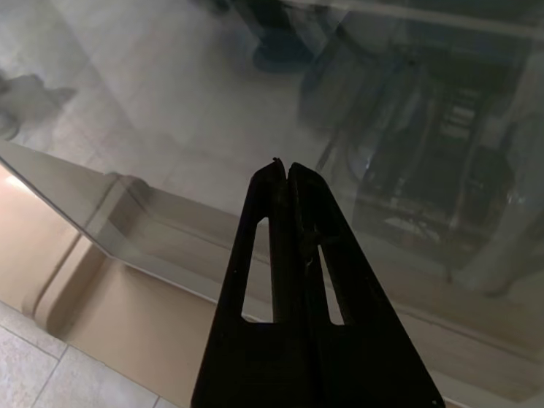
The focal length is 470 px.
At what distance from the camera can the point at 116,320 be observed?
1.339 feet

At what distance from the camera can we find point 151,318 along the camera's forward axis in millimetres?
403

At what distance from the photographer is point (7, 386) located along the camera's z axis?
4.388ft

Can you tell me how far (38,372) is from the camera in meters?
1.340

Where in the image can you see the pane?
(216, 87)

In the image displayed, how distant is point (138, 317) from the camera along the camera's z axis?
0.405 meters

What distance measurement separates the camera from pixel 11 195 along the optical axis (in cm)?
49.5
